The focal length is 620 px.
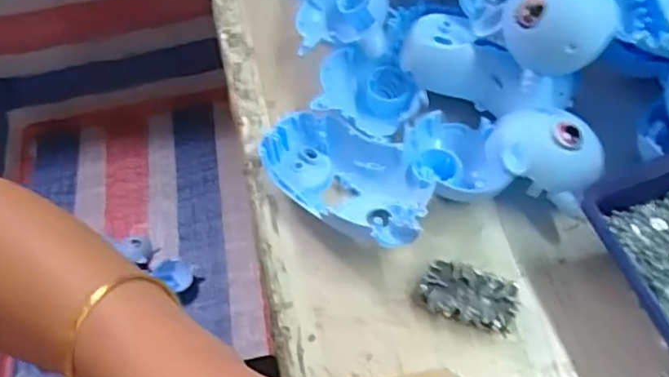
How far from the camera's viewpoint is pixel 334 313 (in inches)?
14.38

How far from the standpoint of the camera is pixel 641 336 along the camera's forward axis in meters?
0.35

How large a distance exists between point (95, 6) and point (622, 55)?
104.6 centimetres

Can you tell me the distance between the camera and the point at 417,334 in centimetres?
35.6

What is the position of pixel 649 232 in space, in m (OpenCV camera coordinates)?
(0.173, 0.025, 0.340)

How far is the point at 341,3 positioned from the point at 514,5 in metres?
0.14

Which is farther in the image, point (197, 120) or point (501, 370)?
point (197, 120)

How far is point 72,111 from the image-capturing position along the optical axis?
1378 millimetres

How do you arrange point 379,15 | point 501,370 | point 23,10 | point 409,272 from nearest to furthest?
point 501,370
point 409,272
point 379,15
point 23,10

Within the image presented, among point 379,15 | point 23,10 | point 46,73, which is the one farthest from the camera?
point 46,73

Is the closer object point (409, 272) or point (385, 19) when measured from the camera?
point (409, 272)

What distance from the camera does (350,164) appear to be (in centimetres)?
40.9

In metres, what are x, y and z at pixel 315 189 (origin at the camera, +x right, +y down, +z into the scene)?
(-0.013, 0.001, 0.408)

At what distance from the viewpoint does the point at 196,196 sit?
1.27 m

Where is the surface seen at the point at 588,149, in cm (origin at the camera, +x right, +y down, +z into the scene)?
(15.2, -2.3, 36.8)

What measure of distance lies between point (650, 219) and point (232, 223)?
96.0 cm

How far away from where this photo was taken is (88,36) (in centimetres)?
124.2

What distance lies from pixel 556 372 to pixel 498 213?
99mm

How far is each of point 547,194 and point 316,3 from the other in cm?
22.2

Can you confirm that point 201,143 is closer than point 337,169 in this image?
No

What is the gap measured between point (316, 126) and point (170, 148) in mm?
1007

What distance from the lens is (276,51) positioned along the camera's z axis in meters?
0.48

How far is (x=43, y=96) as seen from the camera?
4.399ft
